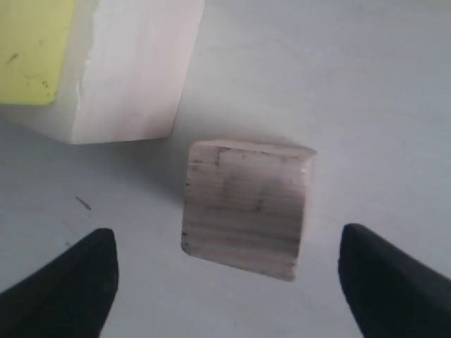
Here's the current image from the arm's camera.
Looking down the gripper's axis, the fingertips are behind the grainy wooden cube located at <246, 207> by 25 millimetres.
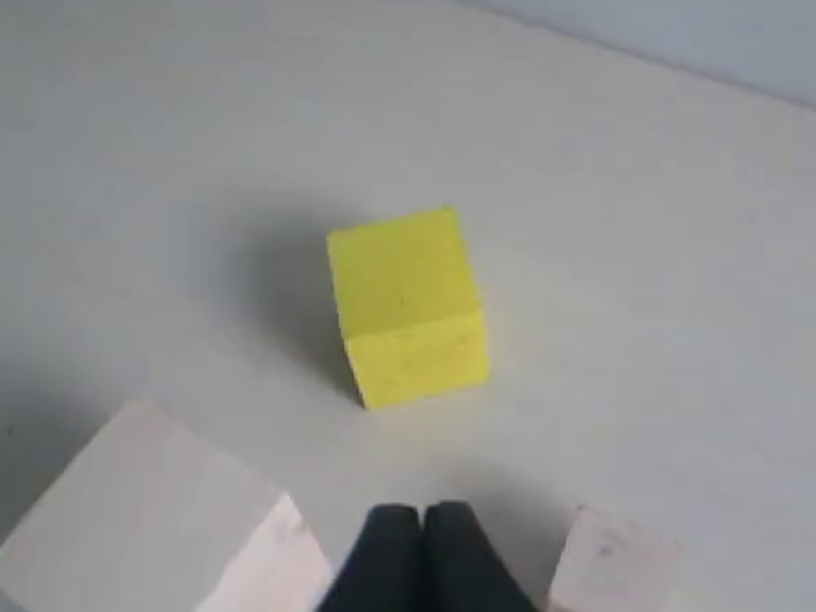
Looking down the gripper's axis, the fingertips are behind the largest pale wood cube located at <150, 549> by 168 millimetres.
